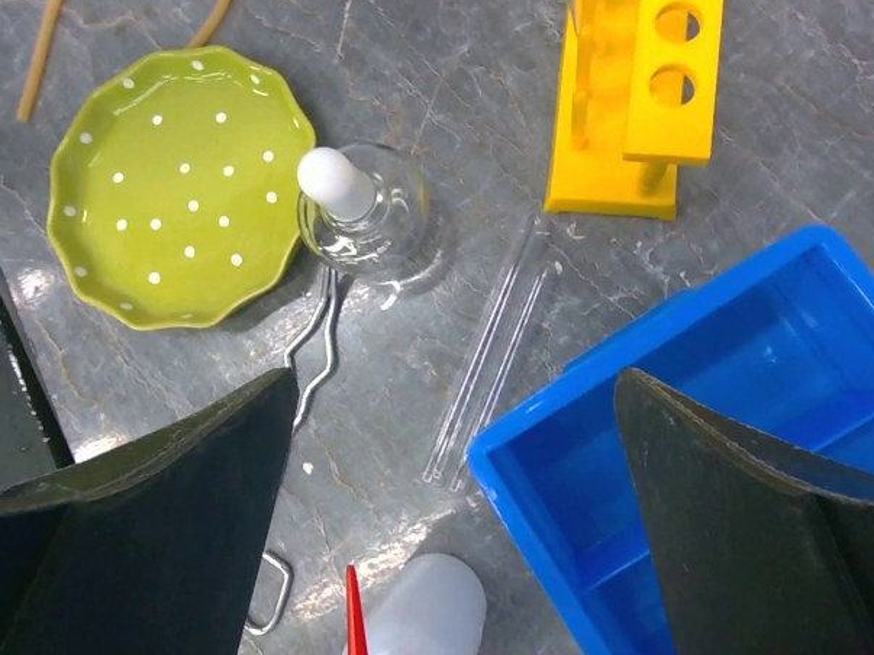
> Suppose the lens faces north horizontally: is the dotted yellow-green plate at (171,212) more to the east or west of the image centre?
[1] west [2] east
1
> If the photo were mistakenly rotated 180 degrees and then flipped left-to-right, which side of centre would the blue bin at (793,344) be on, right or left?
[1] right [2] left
1
